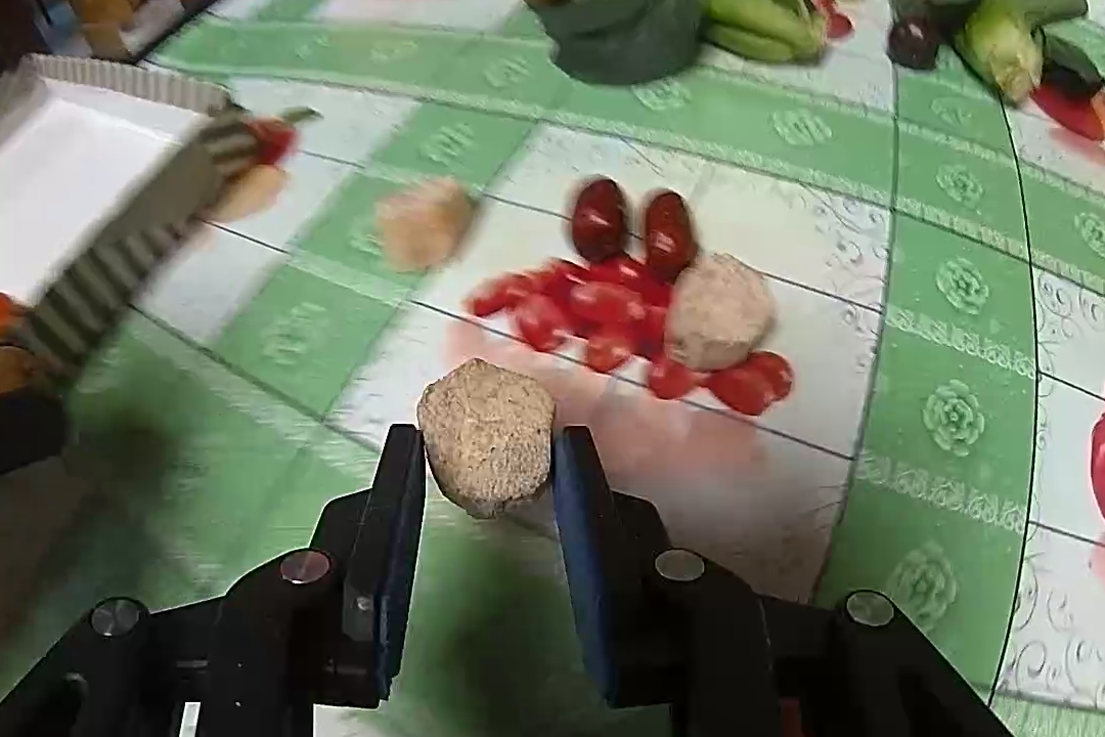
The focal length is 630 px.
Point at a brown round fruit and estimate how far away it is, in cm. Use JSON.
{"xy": [600, 213], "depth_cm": 18.0}
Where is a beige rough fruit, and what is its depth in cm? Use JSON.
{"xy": [485, 417], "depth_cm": 11.7}
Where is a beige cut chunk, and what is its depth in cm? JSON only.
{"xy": [423, 222], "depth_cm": 19.2}
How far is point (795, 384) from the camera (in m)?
0.152
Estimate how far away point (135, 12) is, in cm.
172.2
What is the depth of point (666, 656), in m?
0.065
